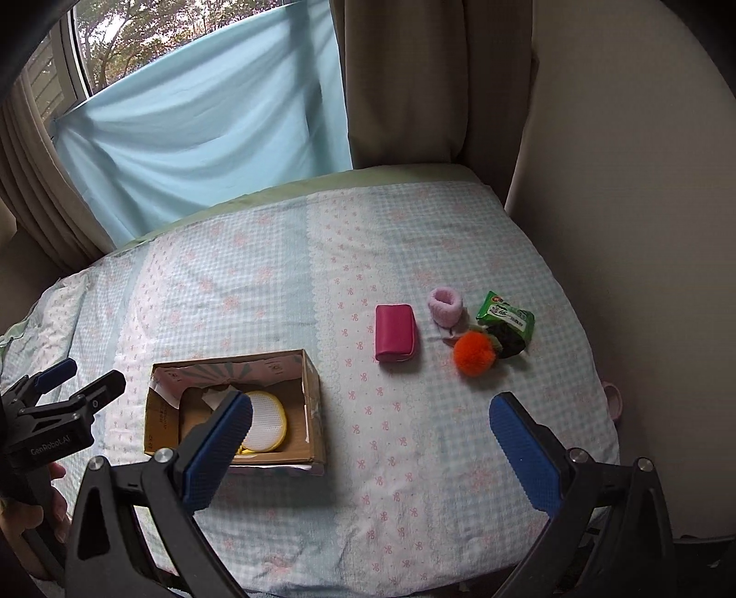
the magenta pouch at (394, 332) distance from lens - 0.481 meters.
depth margin pixel (425, 298) over pixel (206, 379) - 0.098 meters.
pixel (280, 523) compared to the quilted bedspread at (285, 276), nearer - Pixel (280, 523).
excess range of pixel (388, 201) relative to pixel (425, 552) - 0.401 meters.
distance camera to pixel (530, 175) - 0.724 meters.
depth of pixel (531, 376) - 0.446 meters.
3D distance between the magenta pouch at (394, 332) and the quilted bedspread at (285, 276) - 0.291 meters.
